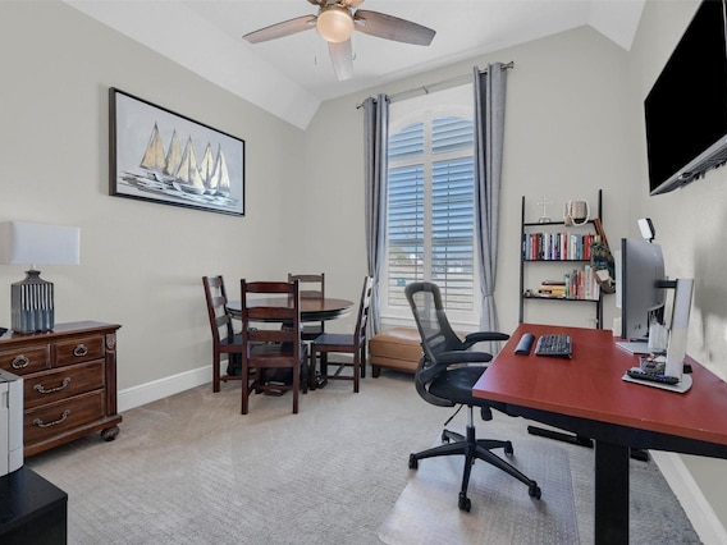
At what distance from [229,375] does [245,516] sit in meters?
2.02

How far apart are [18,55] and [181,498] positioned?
2903mm

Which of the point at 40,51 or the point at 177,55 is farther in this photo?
the point at 177,55

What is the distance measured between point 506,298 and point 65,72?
4142 millimetres

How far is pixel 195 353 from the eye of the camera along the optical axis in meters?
3.50

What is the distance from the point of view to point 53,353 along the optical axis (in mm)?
2142

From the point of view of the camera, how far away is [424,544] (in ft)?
4.98

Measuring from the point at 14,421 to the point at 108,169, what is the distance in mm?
2295

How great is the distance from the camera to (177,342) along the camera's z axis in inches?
132

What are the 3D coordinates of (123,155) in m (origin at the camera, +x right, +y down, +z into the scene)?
(-1.92, -0.94, 2.90)

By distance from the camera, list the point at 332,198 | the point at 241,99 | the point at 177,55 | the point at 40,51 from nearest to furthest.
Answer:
the point at 40,51
the point at 177,55
the point at 241,99
the point at 332,198

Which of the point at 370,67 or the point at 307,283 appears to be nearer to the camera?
the point at 370,67

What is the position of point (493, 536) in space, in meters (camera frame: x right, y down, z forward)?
(0.56, 1.14, 1.56)

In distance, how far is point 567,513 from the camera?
5.54 feet

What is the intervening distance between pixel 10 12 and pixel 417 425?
151 inches

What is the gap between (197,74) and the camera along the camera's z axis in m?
3.52

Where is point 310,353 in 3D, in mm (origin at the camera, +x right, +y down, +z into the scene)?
(-506, 775, 3457)

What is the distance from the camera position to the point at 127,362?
116 inches

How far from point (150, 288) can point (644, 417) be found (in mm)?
3395

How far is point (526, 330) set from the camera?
2283 millimetres

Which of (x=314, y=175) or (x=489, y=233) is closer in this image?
(x=489, y=233)

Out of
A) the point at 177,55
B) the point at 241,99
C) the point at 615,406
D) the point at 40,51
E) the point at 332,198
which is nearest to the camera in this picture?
the point at 615,406

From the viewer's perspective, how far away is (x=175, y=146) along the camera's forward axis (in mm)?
3299
